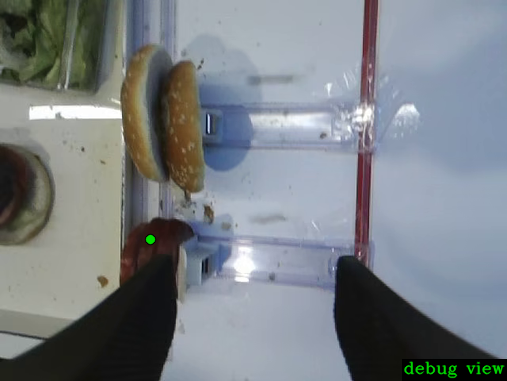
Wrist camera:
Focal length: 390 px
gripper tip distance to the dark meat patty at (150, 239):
0.18 meters.
